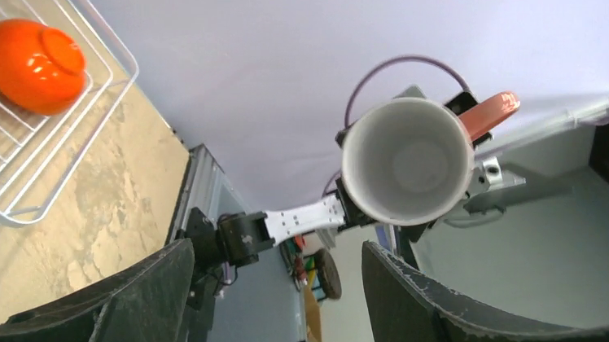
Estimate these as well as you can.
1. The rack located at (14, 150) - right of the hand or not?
No.
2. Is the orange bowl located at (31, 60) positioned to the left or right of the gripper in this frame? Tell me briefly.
Left, judging by the image.
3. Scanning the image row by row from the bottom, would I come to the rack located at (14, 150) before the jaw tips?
No.
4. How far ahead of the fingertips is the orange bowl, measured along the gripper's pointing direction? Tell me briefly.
26.9 cm or so.
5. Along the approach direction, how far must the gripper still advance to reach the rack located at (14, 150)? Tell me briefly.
About 20.9 cm, forward only.
